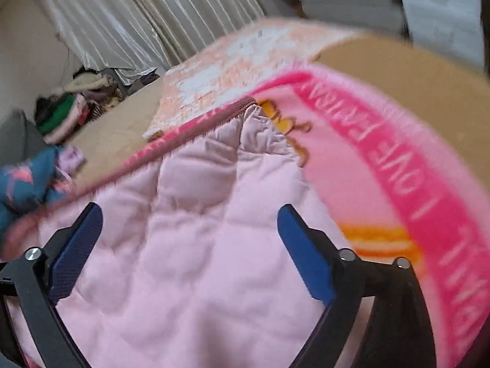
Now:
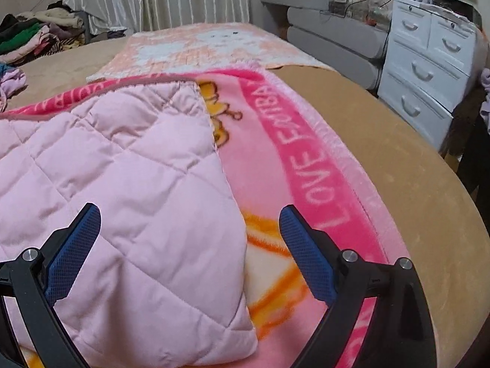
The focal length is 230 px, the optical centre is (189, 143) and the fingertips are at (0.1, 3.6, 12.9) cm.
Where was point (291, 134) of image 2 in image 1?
[363, 128]
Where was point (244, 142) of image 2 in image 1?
[323, 153]
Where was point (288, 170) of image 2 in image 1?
[373, 168]
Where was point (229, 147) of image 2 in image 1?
[312, 165]
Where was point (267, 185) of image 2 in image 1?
[359, 192]
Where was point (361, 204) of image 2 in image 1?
[446, 177]
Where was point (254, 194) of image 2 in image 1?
[350, 206]
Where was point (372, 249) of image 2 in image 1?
[465, 222]
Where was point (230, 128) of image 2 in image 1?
[305, 143]
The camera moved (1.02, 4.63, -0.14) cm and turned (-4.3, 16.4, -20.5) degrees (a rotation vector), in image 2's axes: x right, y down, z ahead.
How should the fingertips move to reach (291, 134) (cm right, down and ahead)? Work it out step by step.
In image 1: (363, 128)
Lens distortion: too large to triangulate
Estimated depth ≈ 33.6 cm
Right of the camera ≈ 15.9 cm
Down from the camera ≈ -1.4 cm
Offset = (right, down, depth) − fingertips = (15.9, -1.4, 33.6) − (0.1, 3.6, 12.9) = (15.8, -5.0, 20.7) cm
Would closing now pinch that exact spot? no
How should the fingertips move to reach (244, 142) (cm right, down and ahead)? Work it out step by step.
In image 1: (323, 153)
Lens distortion: too large to triangulate
Estimated depth ≈ 34.2 cm
Right of the camera ≈ 8.3 cm
Down from the camera ≈ -0.3 cm
Offset = (right, down, depth) − fingertips = (8.3, -0.3, 34.2) − (0.1, 3.6, 12.9) = (8.2, -3.9, 21.3) cm
Would closing now pinch that exact spot? no
